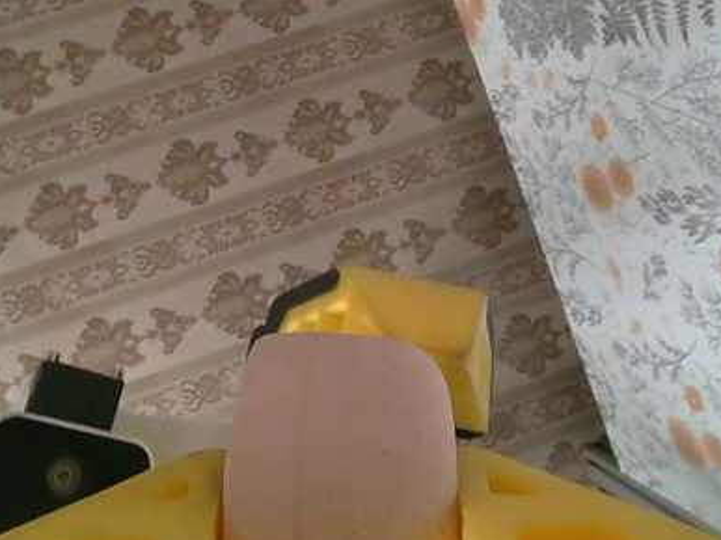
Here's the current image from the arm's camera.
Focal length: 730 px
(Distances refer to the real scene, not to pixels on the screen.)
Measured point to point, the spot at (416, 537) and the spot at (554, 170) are 56.4 cm apart.
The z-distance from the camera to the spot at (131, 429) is 19.5 cm.
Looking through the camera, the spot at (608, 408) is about 69.0 cm away.
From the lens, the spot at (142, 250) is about 72.1 cm away.
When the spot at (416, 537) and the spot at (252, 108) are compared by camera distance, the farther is the spot at (252, 108).
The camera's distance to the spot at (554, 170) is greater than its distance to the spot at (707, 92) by 21.7 cm.
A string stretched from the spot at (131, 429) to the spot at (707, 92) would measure 34.6 cm.
